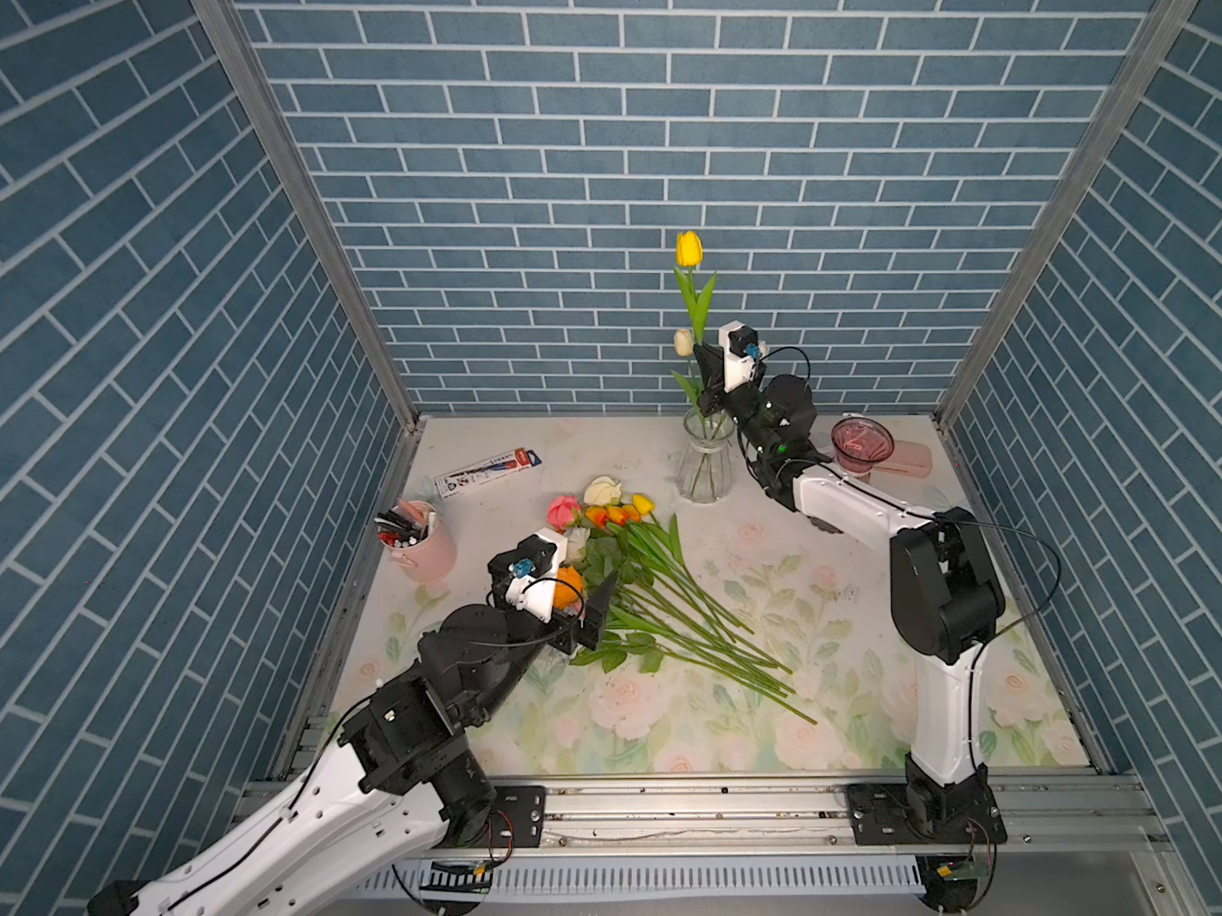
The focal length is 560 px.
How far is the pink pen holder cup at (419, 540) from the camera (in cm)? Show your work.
Endpoints: (394, 561), (444, 520)
Actual size ≈ 9.9 cm
Apparent size = sqrt((444 - 394)^2 + (561 - 520)^2) = 65 px
Depth = focal length * actual size / apparent size = 560 * 9.9 / 65 = 85.3 cm
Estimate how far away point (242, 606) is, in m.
0.766
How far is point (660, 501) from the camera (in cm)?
109.2
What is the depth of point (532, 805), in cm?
75.5
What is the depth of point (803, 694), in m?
0.865
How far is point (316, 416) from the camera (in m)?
0.939
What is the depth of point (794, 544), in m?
1.027
